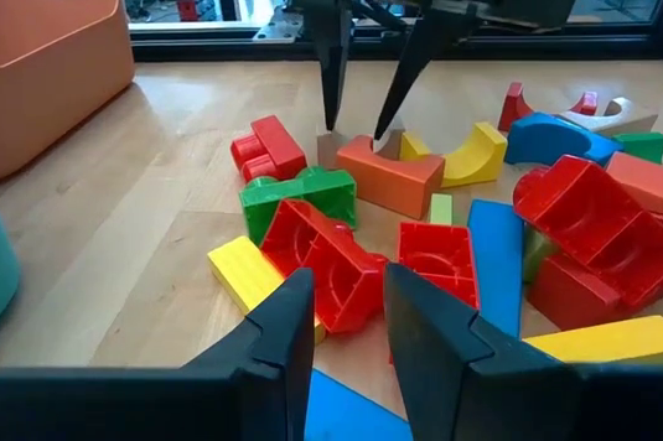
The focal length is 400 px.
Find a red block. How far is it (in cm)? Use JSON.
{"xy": [267, 151], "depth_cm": 25.6}
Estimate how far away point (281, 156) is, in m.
0.246
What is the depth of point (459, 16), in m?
0.201
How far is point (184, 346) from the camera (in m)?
0.184
